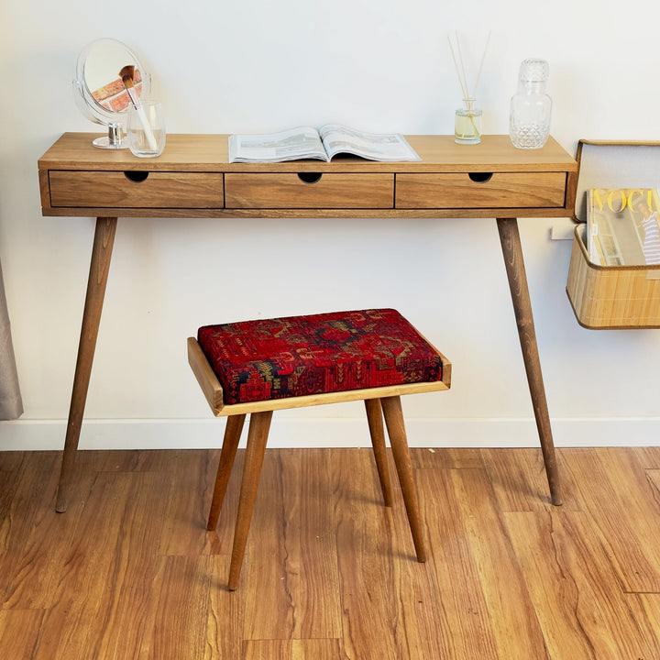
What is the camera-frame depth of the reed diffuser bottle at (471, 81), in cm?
214.3
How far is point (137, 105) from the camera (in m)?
2.046
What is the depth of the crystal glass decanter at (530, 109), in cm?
208.6
